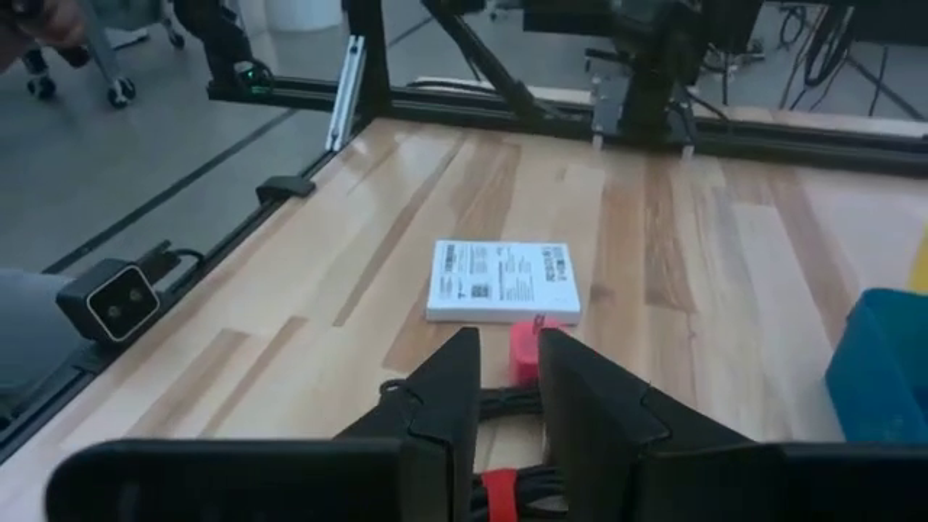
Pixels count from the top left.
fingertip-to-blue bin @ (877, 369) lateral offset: right 21.5 cm
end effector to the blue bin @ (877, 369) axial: 12.5 cm
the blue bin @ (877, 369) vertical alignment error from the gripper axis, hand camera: down 8.8 cm
